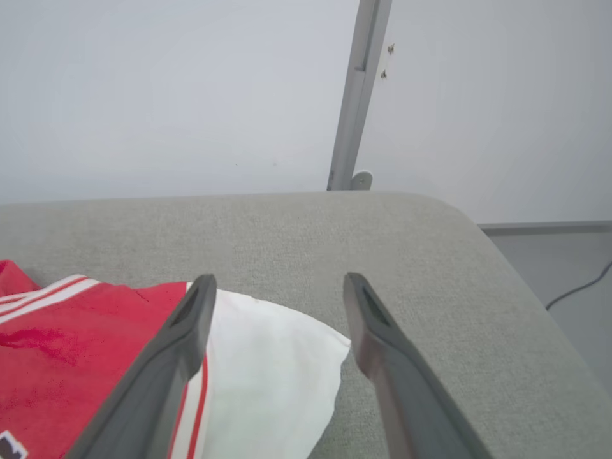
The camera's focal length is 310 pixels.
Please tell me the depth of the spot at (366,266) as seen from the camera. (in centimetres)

~31.6 centimetres

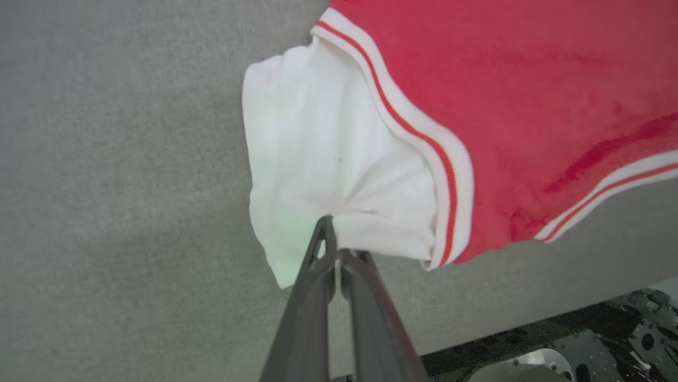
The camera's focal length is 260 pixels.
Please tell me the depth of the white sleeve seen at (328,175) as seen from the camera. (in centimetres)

~15.5 centimetres

